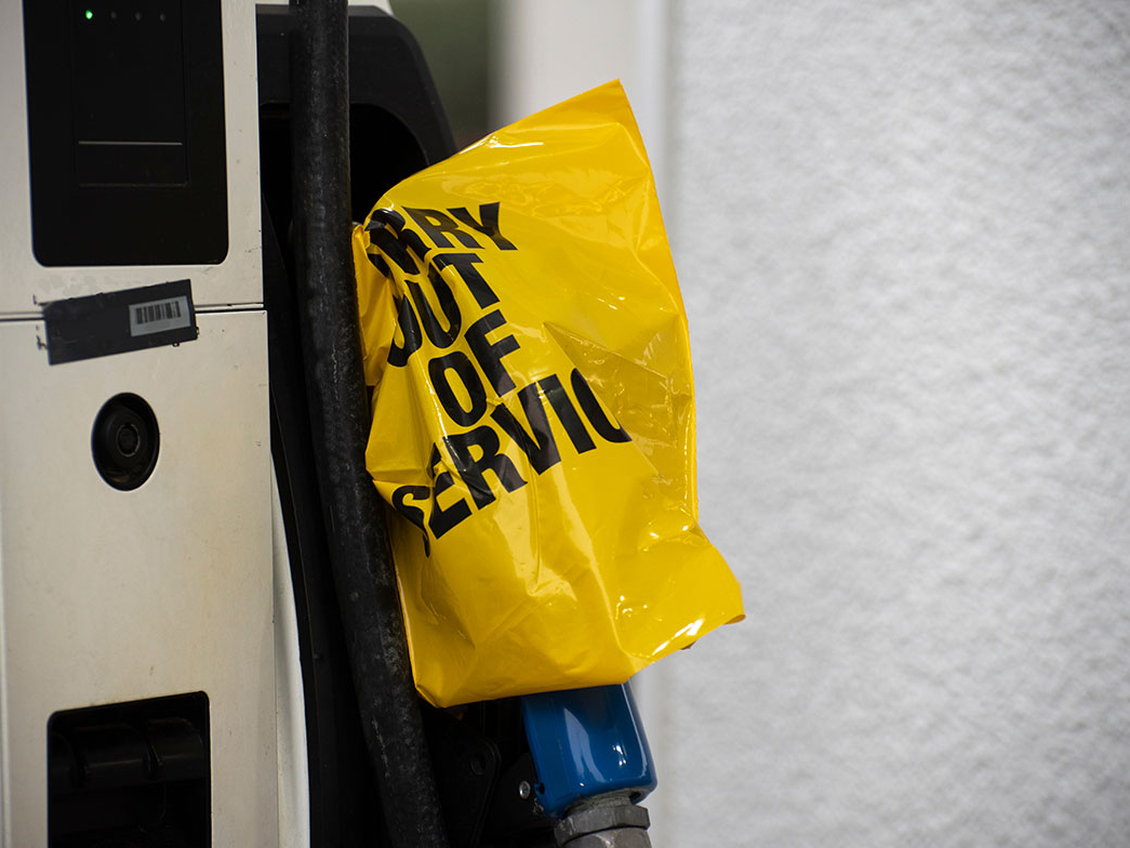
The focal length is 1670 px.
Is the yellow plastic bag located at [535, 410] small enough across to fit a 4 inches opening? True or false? False
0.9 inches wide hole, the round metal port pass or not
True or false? False
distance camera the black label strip About 34.8 inches
